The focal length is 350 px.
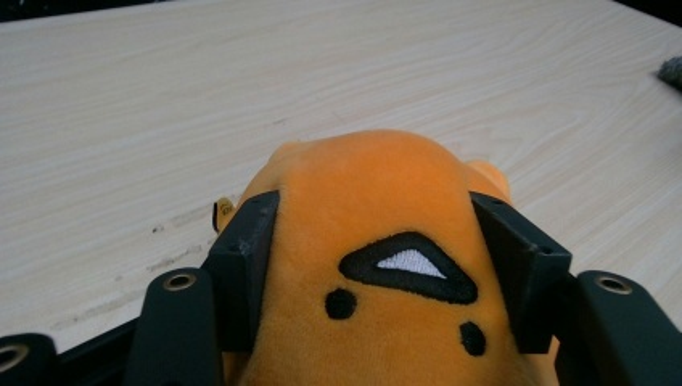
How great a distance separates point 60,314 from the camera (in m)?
0.17

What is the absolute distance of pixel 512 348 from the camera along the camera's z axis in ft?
0.24

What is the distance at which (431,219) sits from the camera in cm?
8.4

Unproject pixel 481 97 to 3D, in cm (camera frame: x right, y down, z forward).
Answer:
(13.0, -8.9, 32.2)

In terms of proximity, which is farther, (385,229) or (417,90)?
(417,90)

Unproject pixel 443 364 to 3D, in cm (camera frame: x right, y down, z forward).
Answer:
(2.0, 3.4, 6.9)

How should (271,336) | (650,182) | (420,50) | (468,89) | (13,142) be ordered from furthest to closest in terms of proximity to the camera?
(420,50) → (468,89) → (650,182) → (13,142) → (271,336)

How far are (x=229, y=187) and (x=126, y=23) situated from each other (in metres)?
0.27

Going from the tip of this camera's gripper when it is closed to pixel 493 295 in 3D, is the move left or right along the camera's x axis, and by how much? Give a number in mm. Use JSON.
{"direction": "right", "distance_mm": 24}

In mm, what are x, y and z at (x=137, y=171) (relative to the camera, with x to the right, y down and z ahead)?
(-136, -15, 232)

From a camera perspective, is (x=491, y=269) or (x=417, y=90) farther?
(x=417, y=90)

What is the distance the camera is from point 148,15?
1.240ft

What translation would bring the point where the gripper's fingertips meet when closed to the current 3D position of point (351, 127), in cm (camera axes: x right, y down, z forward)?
(-0.1, -6.0, 16.5)

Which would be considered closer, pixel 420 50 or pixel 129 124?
pixel 129 124

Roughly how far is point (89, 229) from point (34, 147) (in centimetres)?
9.3

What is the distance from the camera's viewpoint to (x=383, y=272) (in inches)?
3.08

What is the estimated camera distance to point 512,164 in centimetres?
26.5

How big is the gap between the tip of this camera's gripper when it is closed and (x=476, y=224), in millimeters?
36

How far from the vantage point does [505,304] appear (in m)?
0.08

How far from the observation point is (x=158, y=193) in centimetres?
22.1

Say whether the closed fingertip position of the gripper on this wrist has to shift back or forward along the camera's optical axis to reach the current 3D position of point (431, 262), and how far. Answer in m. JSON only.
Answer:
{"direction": "back", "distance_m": 0.035}

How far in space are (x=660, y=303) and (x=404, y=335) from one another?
0.21 meters

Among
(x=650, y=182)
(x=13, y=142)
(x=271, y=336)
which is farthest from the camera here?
(x=650, y=182)

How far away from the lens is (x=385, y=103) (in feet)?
1.00

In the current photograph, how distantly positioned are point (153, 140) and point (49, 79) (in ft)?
0.42

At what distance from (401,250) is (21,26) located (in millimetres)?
456

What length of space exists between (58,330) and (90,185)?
9.4 centimetres
